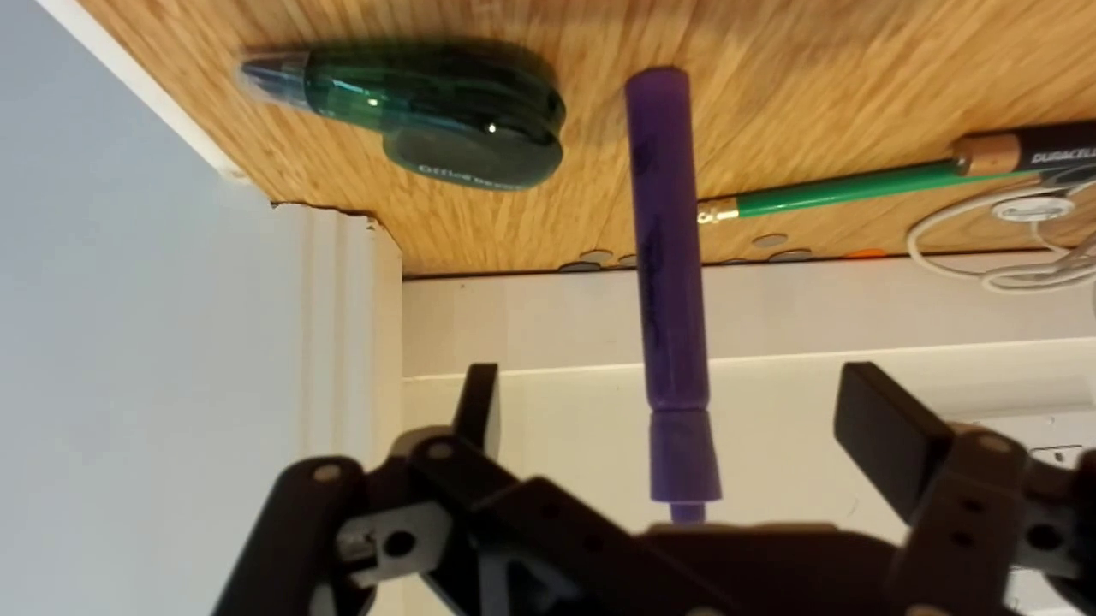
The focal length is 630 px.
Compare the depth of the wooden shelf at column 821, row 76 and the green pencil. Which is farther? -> green pencil
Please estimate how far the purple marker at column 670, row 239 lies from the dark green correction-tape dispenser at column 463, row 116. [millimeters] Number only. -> 61
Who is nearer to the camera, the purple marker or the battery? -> purple marker
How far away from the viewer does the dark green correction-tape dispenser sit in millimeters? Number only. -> 157
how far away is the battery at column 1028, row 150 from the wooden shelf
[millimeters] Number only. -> 90
